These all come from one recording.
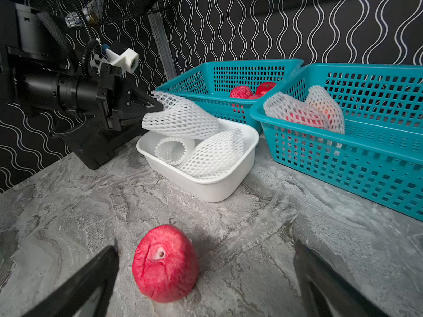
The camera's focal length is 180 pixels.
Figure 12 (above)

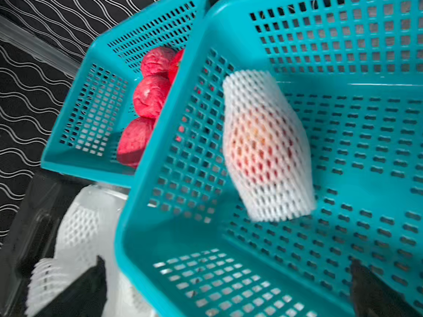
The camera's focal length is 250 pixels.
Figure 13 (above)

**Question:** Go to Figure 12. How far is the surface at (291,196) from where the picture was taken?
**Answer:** About 29.5 centimetres from the camera.

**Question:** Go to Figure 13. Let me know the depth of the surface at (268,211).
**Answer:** About 21.2 centimetres from the camera.

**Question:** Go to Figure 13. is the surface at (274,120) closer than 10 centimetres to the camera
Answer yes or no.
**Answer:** no

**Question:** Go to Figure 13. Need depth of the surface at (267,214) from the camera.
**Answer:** 21.3 centimetres from the camera.

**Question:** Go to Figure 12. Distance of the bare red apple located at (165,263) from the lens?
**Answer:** The depth is 18.8 centimetres.

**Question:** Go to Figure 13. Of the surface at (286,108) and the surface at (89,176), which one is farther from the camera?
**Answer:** That's the surface at (89,176).

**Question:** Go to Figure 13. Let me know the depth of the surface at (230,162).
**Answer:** 22.6 centimetres, roughly.

